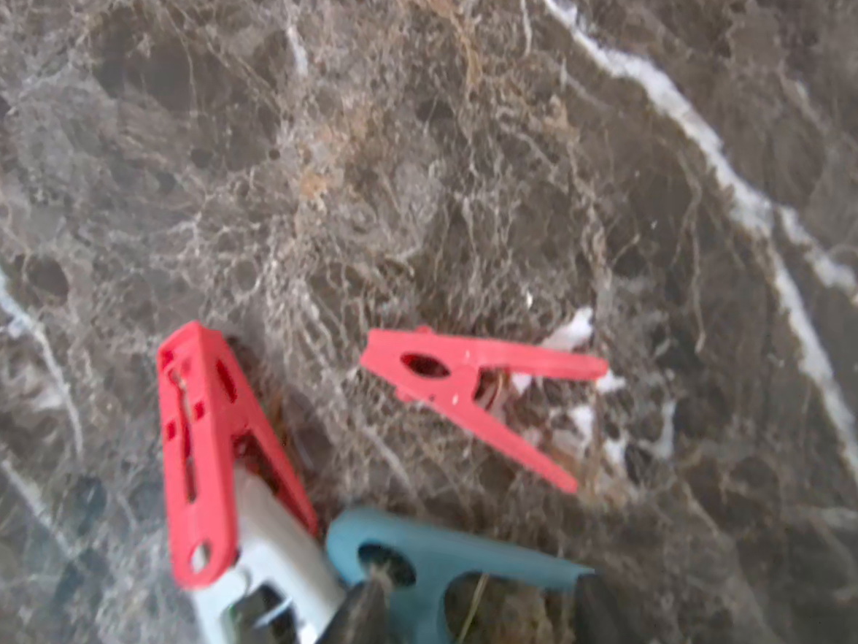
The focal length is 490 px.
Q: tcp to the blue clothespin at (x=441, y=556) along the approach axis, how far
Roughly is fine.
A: That'd be 1 cm.
